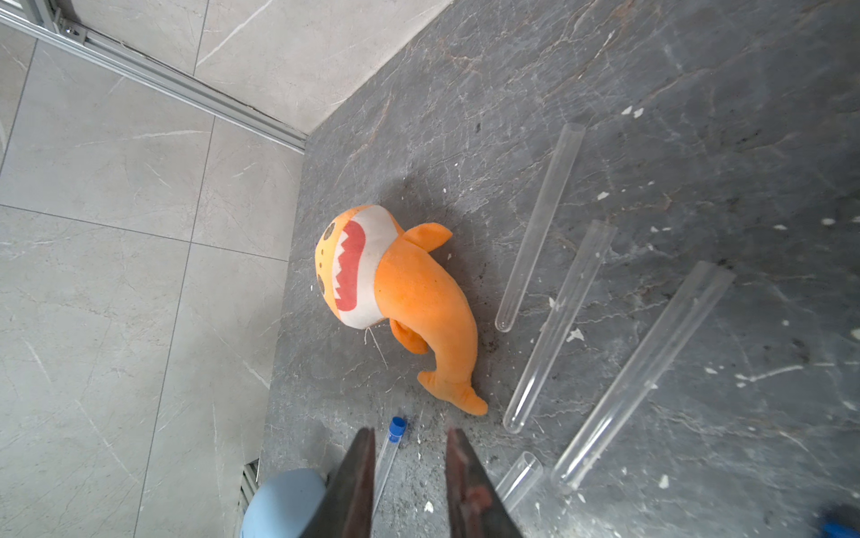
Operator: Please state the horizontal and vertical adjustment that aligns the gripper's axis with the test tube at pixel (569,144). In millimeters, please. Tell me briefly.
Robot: 109 mm right and 67 mm up, roughly.
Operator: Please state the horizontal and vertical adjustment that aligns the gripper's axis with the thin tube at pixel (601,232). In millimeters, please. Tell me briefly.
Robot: 120 mm right and 21 mm up, roughly.
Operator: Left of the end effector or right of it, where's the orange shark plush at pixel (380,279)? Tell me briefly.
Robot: Left for the orange shark plush at pixel (380,279).
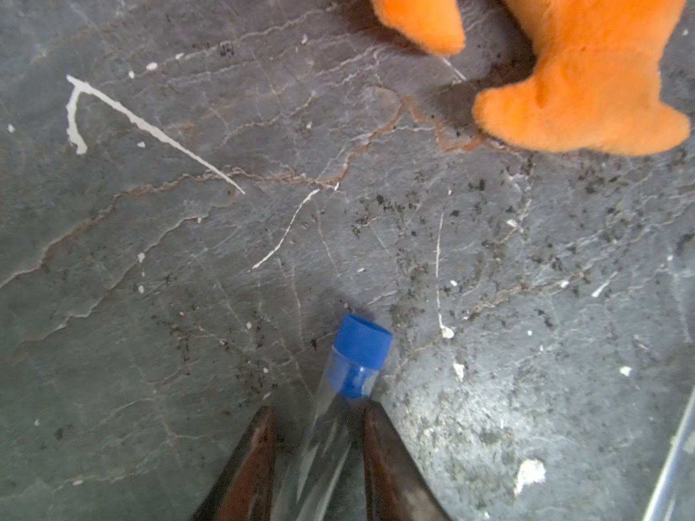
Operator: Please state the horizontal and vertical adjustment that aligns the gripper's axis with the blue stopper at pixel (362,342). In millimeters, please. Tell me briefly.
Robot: 13 mm right and 27 mm up, roughly.
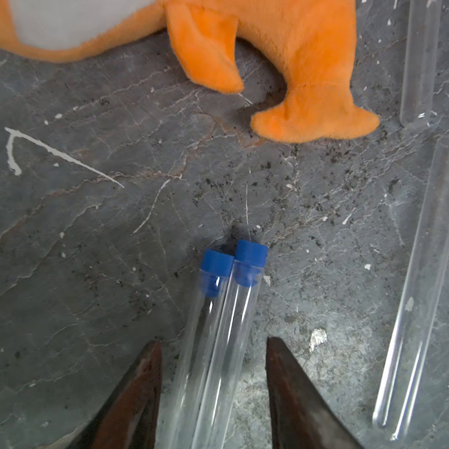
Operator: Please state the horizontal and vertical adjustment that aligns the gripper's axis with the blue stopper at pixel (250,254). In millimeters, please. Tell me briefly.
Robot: 18 mm right and 15 mm up, roughly.
